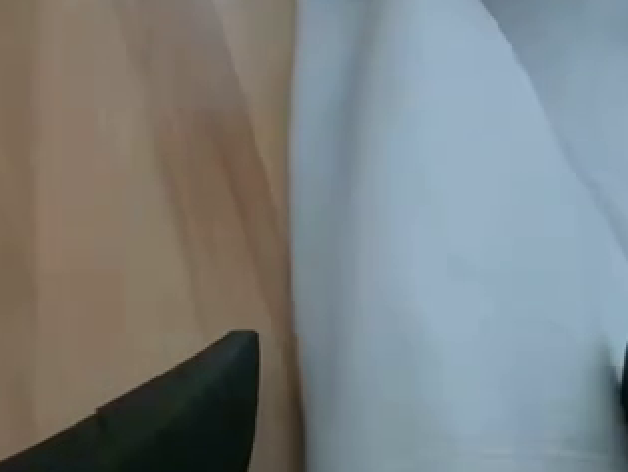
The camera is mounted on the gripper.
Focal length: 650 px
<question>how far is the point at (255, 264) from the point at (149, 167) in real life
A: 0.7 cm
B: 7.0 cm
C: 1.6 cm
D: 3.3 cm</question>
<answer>D</answer>
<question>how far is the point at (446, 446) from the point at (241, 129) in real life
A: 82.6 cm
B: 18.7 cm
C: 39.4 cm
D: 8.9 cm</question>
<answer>D</answer>
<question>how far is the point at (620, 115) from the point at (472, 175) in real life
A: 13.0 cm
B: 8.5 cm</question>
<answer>B</answer>
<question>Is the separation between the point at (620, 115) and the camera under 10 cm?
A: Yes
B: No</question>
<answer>B</answer>
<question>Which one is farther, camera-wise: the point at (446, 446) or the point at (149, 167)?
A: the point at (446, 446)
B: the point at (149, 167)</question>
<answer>B</answer>
